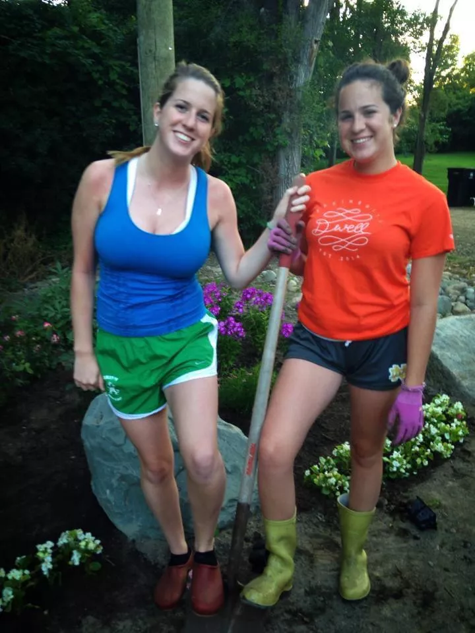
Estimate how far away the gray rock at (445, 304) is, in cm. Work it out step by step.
Edge pixels: (444, 294), (443, 317)
Real span ≈ 24.8 cm
Span in pixels = √((444 − 443)² + (317 − 294)²) = 23 px
Focal length ≈ 560 px
Depth = focal length × real span / span in pixels = 560 × 24.8 / 23 = 603.8 cm
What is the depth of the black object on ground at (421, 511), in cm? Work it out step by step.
Edge pixels: (409, 501), (436, 529)
Real span ≈ 20.5 cm
Span in pixels = √((436 − 409)² + (529 − 501)²) = 39 px
Depth = focal length × real span / span in pixels = 560 × 20.5 / 39 = 294.4 cm
